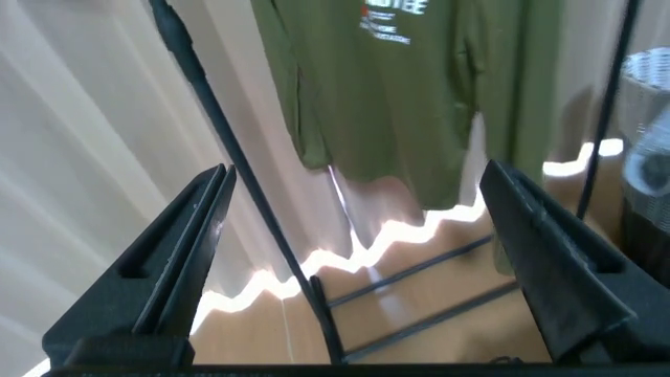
**Is pixel (151, 41) more in the foreground than pixel (312, 259)?
[A] Yes
[B] No**
[A] Yes

**What is the depth value of pixel (303, 333)?
[A] 1720 millimetres
[B] 989 millimetres**
[B] 989 millimetres

**Along the viewing direction, how far away is pixel (487, 249)?
[A] 603 millimetres
[B] 1715 millimetres
[C] 1017 millimetres
[D] 2893 millimetres**
[C] 1017 millimetres

